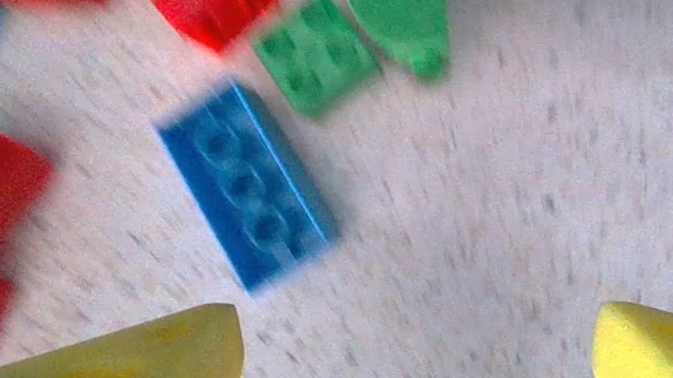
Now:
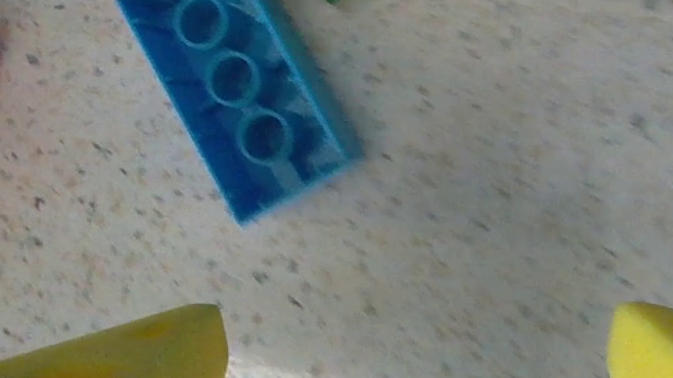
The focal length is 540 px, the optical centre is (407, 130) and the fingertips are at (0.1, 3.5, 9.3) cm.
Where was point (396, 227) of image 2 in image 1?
[369, 292]
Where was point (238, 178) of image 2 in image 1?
[245, 256]
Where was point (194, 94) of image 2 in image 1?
[211, 194]
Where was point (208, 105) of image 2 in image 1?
[222, 202]
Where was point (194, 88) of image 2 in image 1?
[211, 190]
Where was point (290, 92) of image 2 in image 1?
[283, 191]
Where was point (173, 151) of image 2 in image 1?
[194, 238]
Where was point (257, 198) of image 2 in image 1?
[259, 272]
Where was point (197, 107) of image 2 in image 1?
[213, 204]
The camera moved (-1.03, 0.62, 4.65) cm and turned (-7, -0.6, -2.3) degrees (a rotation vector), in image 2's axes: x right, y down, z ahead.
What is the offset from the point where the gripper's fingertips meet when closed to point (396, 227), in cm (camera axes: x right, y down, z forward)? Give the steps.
Match in image 1: (369, 292)
Lens distortion: small
Without the rotation = (369, 292) rotated by (7, 0.6, 2.3) degrees = (371, 221)
Shift in x = 371 − 396 = -25 px
Pixels from centre = 371 − 407 = -36 px
Depth = (focal length × move right − pixels from centre × move ahead) ÷ shift = (540 × (-1.03) − (-36) × 4.65) ÷ (-25) = (-556.2 − (-167.4)) ÷ (-25) = -388.8 ÷ (-25) = 15.6 cm
Right of the camera = (x − centre x) × depth ÷ focal length = (396 − 407) × 15.6 ÷ 540 = -0.3 cm
Down from the camera = (y − centre y) × depth ÷ focal length = (227 − 130) × 15.6 ÷ 540 = 2.8 cm
Offset = (right, down, depth) − fingertips = (-0.3, 2.8, 15.6) − (0.1, 3.5, 9.3) = (-0.4, -0.7, 6.3) cm
Between the fingers? no
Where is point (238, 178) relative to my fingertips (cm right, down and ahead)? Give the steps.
Match in image 1: (245, 256)
Lens distortion: small, but the shift is too small to rely on once the turn is undone
Depth ≈ 12.9 cm
Right of the camera = (x − centre x) × depth ÷ focal length = (238 − 407) × 12.9 ÷ 540 = -4.0 cm
Down from the camera = (y − centre y) × depth ÷ focal length = (178 − 130) × 12.9 ÷ 540 = 1.1 cm
Offset = (right, down, depth) − fingertips = (-4.0, 1.1, 12.9) − (0.1, 3.5, 9.3) = (-4.1, -2.4, 3.6) cm
Between the fingers? no
